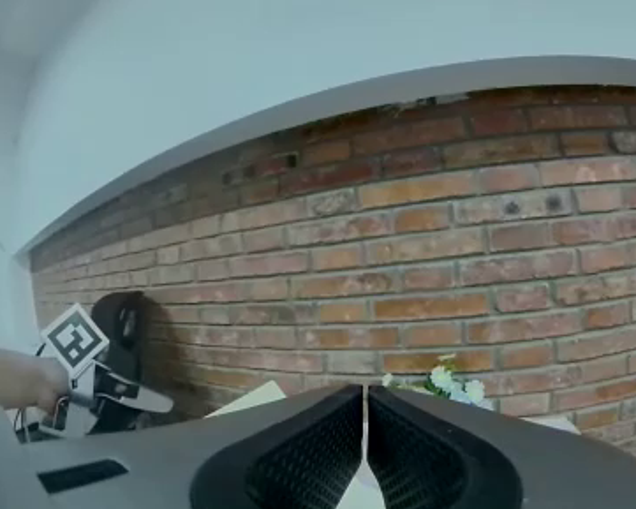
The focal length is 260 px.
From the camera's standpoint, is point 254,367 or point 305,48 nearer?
point 305,48

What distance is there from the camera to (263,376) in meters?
0.657

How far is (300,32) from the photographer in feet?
1.421

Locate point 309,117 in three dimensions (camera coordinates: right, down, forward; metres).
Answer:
(-0.025, -0.276, 0.509)

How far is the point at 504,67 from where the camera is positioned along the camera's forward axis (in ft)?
1.027

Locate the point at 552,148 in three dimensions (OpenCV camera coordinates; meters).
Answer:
(0.443, -0.211, 0.373)

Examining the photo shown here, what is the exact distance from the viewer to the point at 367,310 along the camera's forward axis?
21.24 inches

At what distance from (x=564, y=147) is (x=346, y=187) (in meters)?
0.460

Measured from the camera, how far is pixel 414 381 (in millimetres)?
498

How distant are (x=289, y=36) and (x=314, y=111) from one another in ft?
0.536

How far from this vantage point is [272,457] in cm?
5.7

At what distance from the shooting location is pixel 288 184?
61.1 centimetres

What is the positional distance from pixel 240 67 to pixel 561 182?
2.237ft

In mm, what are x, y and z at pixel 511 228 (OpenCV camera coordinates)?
(360, -51, 416)

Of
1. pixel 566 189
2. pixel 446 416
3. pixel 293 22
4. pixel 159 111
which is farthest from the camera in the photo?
pixel 159 111

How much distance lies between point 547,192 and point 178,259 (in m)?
0.936

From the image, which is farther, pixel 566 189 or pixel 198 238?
pixel 198 238

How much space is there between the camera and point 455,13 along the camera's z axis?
316 millimetres

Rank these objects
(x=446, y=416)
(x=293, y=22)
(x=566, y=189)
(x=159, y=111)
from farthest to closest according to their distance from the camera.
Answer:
(x=159, y=111)
(x=293, y=22)
(x=566, y=189)
(x=446, y=416)

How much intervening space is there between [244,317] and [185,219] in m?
0.334

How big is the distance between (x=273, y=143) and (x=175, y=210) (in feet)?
1.241

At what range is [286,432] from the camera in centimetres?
6.6

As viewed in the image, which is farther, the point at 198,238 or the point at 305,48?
the point at 198,238
